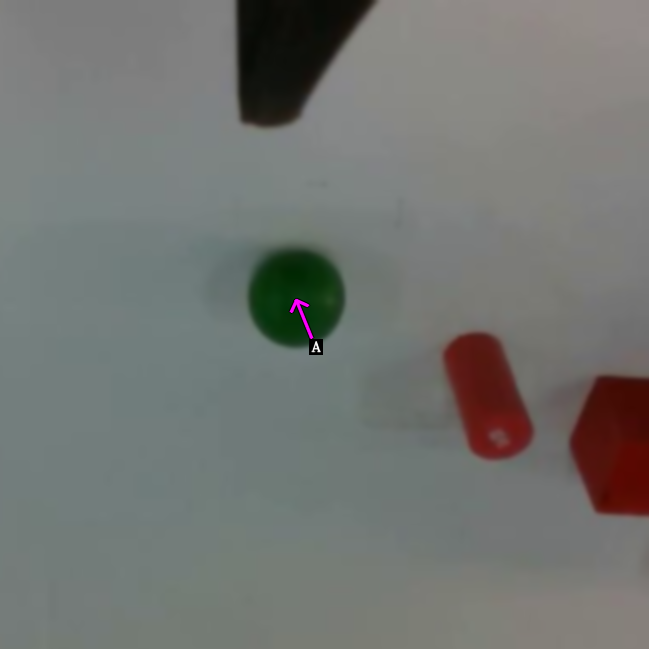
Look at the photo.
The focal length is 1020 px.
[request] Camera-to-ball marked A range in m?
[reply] 0.450
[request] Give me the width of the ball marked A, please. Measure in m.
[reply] 0.043
